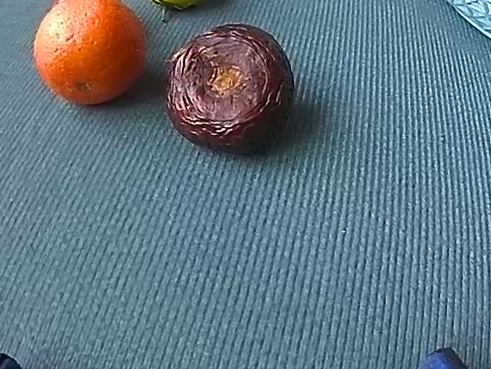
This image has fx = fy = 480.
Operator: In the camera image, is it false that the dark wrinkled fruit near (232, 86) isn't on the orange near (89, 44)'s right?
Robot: yes
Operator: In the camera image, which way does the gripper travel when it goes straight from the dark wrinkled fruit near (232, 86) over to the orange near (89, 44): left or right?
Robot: left
